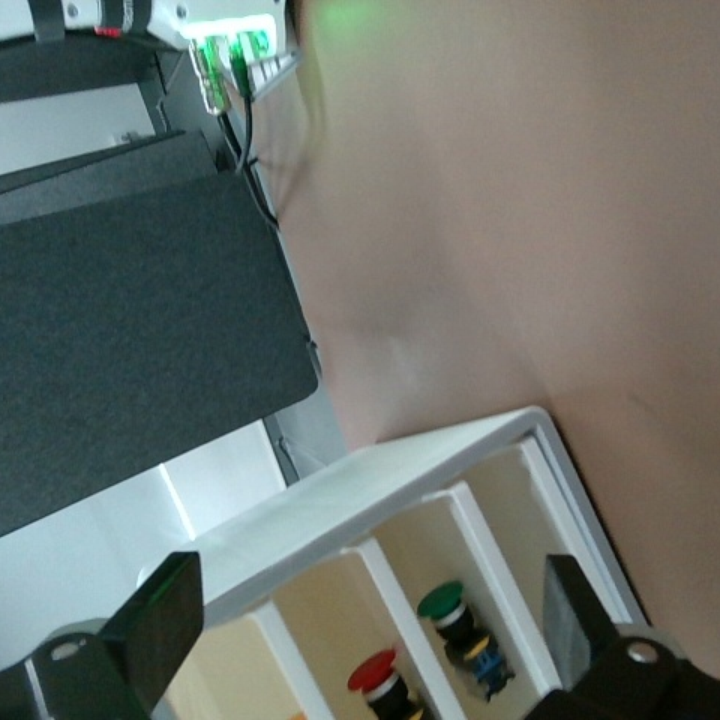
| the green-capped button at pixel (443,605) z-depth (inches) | 16.3 |
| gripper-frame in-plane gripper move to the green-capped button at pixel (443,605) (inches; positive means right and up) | [1.3, -5.1] |
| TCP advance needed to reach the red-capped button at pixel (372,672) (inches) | 8.3 |
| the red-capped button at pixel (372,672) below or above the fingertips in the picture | below |
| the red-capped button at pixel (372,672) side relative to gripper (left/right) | left |
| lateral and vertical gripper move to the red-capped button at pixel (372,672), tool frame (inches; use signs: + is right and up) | [-0.6, -6.4] |
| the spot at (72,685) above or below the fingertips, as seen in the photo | below |
